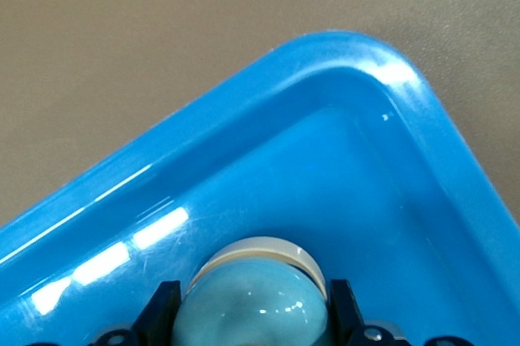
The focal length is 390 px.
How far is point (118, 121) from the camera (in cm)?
17.7
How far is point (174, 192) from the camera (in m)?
0.17
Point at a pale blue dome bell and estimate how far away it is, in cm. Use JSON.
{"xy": [253, 315], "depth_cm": 12.8}
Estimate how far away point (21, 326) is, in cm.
17.9
